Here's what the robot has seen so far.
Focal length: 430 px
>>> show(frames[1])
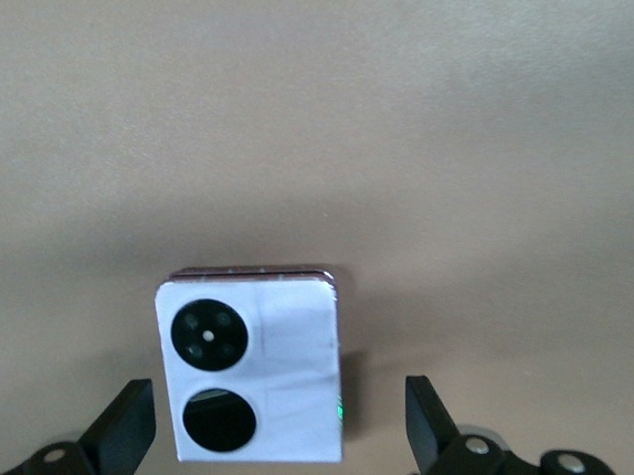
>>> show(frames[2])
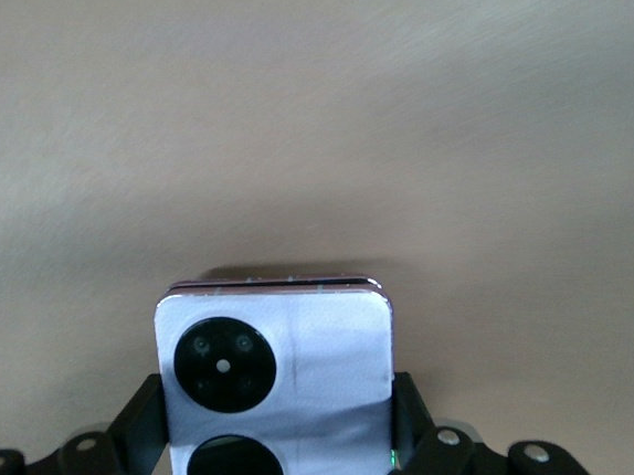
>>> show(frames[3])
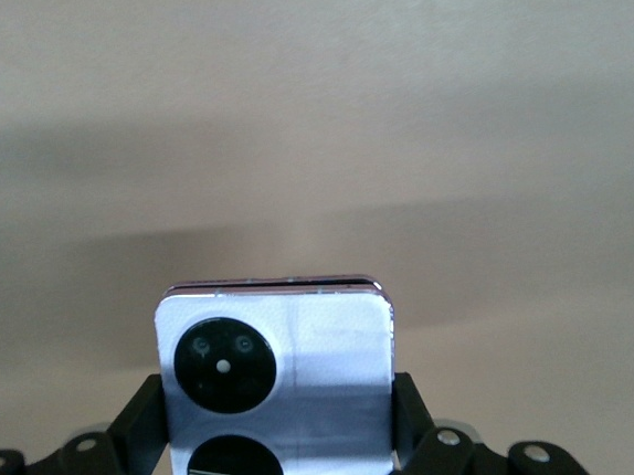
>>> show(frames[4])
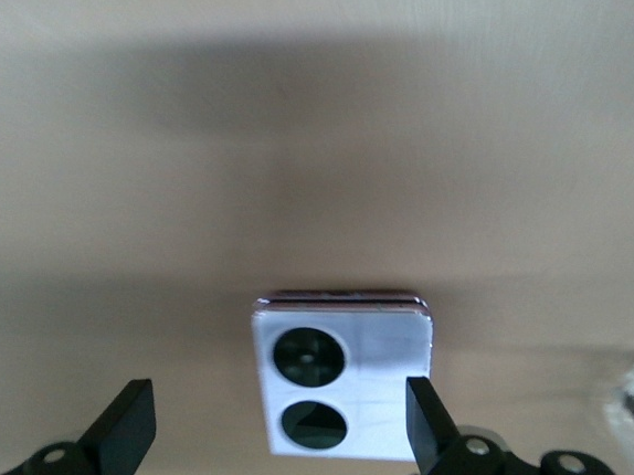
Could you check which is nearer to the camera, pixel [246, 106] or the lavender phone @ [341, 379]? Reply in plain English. Pixel [246, 106], by the look of it.
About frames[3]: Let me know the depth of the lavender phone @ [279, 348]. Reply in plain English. It's roughly 12.6 cm from the lens.
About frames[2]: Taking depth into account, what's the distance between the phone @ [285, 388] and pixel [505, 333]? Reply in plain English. About 8.3 cm, straight-line.
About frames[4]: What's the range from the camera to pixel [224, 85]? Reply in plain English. Pixel [224, 85] sits about 15.5 cm away.
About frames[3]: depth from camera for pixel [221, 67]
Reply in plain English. It's roughly 22.9 cm from the lens.
